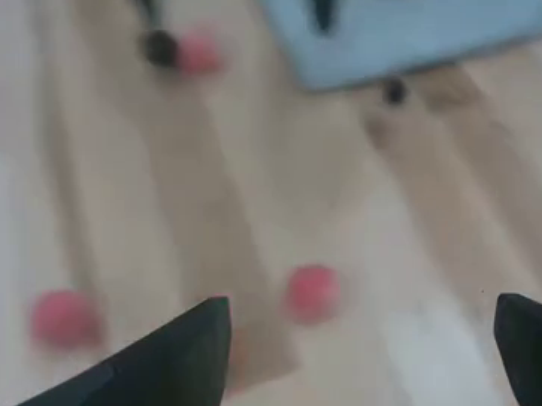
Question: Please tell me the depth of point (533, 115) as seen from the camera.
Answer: Roughly 29 centimeters from the viewpoint.

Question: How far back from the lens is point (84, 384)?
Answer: 7 centimeters.

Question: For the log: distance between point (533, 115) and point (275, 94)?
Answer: 17 centimeters or so.

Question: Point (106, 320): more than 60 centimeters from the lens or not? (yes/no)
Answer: no

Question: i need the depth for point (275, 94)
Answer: The camera is 33 centimeters from point (275, 94).

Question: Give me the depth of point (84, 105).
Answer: Roughly 34 centimeters.

